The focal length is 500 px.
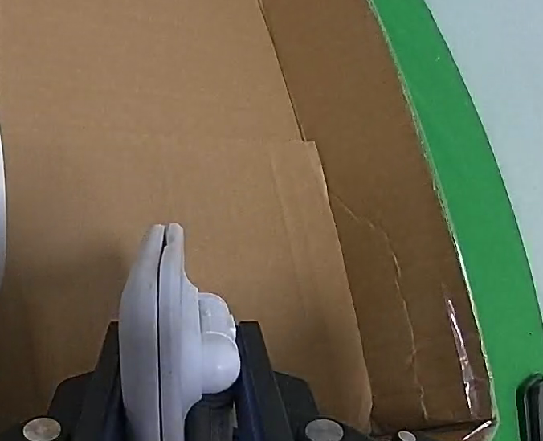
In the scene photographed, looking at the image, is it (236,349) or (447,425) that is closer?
(236,349)

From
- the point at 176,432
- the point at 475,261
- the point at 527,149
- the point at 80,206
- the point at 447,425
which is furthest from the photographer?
the point at 527,149

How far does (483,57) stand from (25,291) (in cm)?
62.2

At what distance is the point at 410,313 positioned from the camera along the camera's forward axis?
9.45 inches

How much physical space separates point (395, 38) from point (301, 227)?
32.0 cm

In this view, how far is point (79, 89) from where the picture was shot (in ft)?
0.622

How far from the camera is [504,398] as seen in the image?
0.403m

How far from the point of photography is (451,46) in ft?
2.038

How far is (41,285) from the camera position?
0.512 ft

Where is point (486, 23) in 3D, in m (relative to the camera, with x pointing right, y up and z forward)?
(0.298, 0.255, 0.581)

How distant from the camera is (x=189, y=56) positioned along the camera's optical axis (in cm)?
24.0

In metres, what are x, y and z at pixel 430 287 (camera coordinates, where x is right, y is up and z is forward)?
(0.078, -0.033, 0.232)

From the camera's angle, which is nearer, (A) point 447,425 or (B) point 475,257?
(A) point 447,425

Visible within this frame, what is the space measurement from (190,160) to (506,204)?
0.471m

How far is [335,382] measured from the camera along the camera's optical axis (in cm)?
23.9

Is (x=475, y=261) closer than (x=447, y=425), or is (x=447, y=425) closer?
(x=447, y=425)

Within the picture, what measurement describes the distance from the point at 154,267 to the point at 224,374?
28mm

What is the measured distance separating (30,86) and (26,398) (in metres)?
0.119

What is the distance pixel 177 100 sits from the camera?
22.5 cm

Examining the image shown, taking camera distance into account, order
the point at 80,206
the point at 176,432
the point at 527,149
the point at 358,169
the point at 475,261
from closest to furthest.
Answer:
1. the point at 176,432
2. the point at 80,206
3. the point at 358,169
4. the point at 475,261
5. the point at 527,149

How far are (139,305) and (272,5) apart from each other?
25.6 centimetres

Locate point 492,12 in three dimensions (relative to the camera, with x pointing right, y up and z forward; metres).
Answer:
(0.306, 0.269, 0.571)

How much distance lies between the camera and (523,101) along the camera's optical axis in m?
0.560
